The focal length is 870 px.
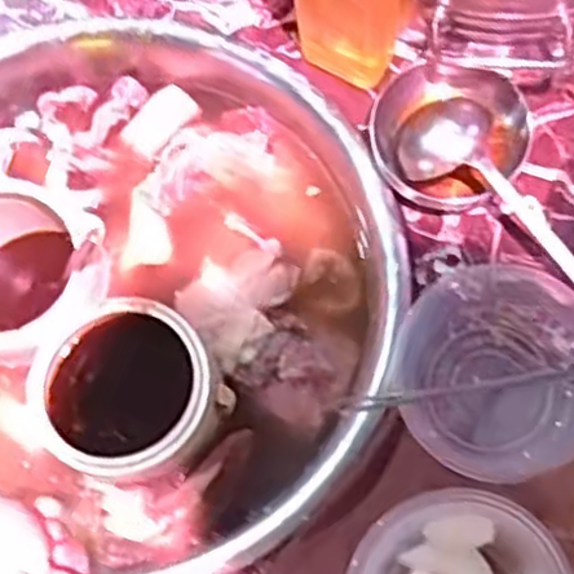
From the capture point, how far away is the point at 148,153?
75.1 centimetres

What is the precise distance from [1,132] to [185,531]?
35.7 cm

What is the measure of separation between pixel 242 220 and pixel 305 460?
0.20 metres

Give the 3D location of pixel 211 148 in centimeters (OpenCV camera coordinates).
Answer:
(-5.8, -11.0, 72.1)

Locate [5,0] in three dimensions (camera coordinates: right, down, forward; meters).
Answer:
(-0.225, -0.231, 0.759)

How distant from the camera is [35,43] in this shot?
730 mm

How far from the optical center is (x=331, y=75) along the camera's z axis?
27.75 inches

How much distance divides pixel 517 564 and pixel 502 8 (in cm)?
39.1

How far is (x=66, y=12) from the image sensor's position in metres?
0.75

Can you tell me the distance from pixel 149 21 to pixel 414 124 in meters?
0.23

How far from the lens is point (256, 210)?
73.5cm

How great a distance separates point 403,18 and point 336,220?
167 millimetres

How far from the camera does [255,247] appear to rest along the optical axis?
698mm

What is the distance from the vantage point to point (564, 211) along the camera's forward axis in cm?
64.3

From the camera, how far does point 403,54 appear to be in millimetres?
707

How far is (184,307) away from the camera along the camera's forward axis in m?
0.68

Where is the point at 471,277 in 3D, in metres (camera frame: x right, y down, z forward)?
(0.137, -0.007, 0.635)

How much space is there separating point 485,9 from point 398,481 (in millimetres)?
343
